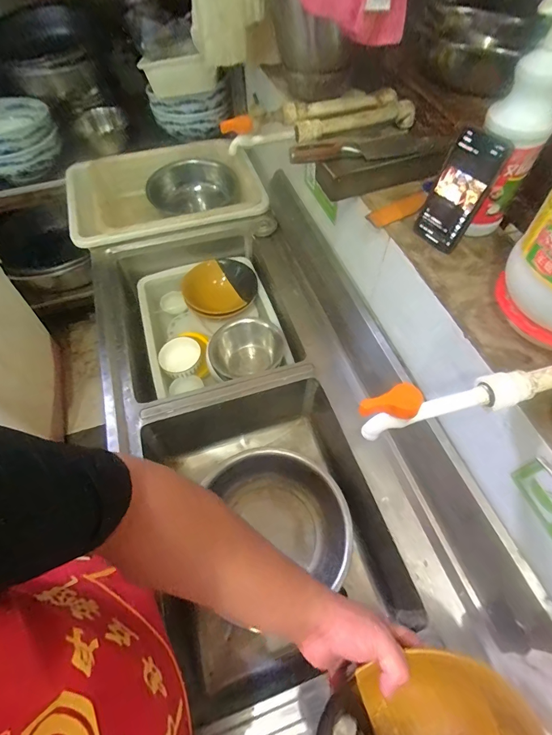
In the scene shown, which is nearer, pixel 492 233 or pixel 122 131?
pixel 492 233

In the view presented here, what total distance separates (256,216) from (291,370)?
21.49 inches

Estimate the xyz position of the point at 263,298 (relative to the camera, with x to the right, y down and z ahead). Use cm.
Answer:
(-3.5, -19.8, 102.9)

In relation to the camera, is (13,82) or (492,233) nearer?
(492,233)

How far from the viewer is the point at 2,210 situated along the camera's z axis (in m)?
1.207

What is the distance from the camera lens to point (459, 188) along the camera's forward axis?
52.1cm

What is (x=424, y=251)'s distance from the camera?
22.53 inches

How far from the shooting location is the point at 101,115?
1287 mm

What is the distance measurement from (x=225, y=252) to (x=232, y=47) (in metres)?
0.488

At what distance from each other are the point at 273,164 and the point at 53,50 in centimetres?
66.5

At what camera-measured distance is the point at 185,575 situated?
0.338 meters

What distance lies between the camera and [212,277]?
1.042 m

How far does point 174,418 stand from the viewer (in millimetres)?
778

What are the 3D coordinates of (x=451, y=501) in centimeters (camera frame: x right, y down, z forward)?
(30.3, 23.1, 61.7)

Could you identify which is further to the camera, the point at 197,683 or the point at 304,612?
the point at 197,683

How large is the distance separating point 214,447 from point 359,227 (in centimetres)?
61.7

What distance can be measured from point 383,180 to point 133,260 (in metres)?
0.755

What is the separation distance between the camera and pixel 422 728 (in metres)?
0.382

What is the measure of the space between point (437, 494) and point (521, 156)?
53.3 centimetres

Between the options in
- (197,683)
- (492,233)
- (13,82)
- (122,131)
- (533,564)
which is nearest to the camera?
(533,564)

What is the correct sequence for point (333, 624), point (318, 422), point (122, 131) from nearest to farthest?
1. point (333, 624)
2. point (318, 422)
3. point (122, 131)

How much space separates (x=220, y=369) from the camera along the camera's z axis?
38.36 inches

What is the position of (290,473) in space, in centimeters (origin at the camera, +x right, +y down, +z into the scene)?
(3.5, 25.6, 86.3)
